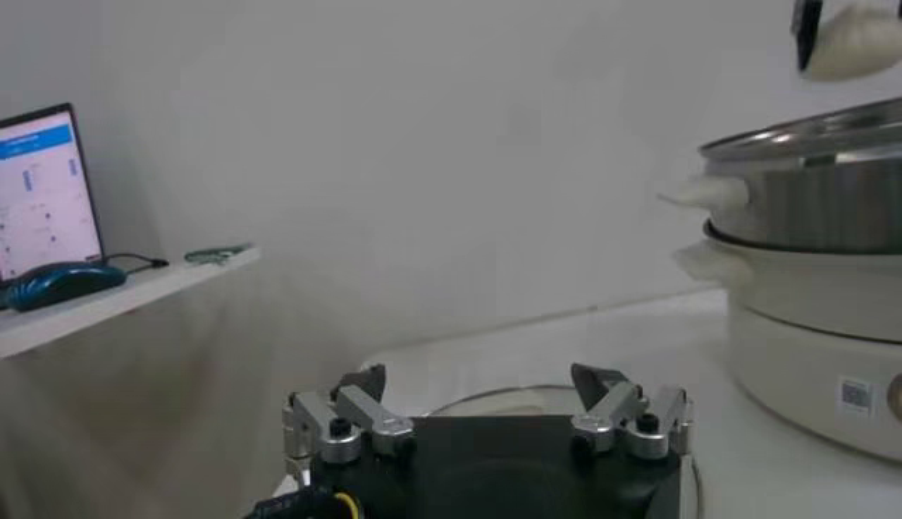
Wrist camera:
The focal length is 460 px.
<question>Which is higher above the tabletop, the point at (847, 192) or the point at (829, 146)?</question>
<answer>The point at (829, 146)</answer>
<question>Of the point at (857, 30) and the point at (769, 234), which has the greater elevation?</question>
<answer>The point at (857, 30)</answer>
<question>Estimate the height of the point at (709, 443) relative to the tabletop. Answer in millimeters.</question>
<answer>0 mm</answer>
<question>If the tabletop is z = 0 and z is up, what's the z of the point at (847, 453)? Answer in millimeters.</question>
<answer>0 mm</answer>
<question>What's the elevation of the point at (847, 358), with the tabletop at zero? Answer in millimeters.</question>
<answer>77 mm</answer>
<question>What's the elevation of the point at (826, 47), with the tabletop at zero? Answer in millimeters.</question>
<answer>283 mm</answer>
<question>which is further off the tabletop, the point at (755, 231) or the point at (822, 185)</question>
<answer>The point at (822, 185)</answer>
